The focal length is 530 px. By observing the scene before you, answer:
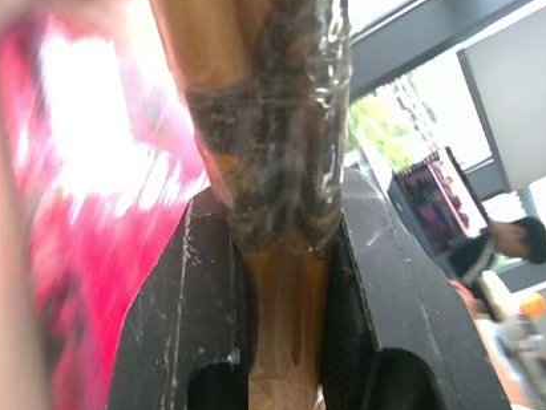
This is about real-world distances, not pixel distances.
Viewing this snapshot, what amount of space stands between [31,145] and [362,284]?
148 mm

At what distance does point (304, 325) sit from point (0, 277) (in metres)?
0.123

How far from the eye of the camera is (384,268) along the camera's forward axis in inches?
2.57

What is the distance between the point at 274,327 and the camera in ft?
0.233

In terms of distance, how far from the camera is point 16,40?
0.622 ft

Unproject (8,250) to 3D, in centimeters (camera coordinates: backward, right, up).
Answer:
(-16.3, -8.5, -1.5)

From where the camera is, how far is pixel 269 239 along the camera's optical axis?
6.4 cm

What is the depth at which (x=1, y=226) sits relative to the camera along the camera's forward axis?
6.47 inches

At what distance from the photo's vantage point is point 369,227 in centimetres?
7.0

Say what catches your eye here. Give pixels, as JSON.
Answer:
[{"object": "wrapped book", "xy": [262, 81]}]

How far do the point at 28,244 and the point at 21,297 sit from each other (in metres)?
0.018

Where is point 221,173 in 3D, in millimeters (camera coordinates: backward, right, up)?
(-60, -6, 4)

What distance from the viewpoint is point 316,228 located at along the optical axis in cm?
6.4

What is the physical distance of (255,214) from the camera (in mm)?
62
